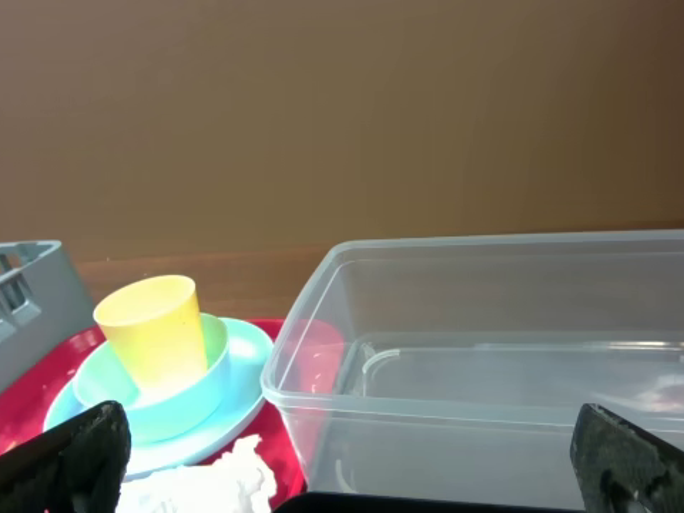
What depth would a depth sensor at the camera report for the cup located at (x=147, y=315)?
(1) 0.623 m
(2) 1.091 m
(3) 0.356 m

(3)

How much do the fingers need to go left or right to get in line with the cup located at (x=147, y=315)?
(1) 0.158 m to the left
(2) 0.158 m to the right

(1)

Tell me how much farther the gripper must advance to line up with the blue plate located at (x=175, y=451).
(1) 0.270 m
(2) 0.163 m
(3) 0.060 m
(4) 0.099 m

(2)

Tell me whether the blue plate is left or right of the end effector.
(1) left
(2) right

(1)

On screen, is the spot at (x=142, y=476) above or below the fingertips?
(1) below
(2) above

(1)

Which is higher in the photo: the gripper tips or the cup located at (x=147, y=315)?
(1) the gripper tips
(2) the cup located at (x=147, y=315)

(2)

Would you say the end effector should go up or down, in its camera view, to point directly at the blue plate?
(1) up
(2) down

(2)

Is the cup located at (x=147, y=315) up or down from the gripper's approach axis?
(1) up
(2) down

(2)

